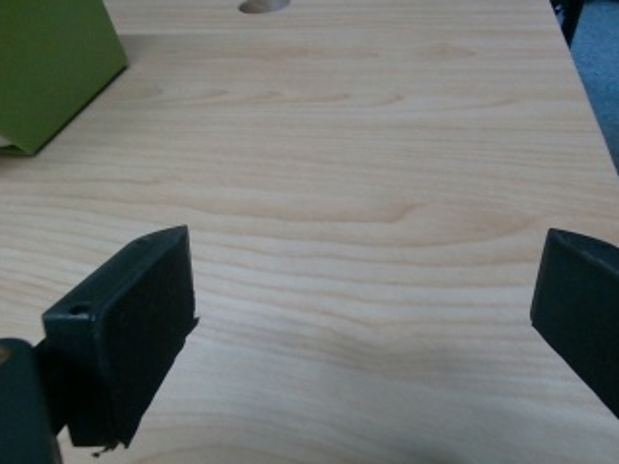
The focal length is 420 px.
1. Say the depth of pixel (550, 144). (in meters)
0.213 m
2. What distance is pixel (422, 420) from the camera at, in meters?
0.130 m
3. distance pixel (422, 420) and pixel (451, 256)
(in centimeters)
6.8 cm
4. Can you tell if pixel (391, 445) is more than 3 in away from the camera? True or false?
true
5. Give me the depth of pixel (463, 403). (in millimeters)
132 mm
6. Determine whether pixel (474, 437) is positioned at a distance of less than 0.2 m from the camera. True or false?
true
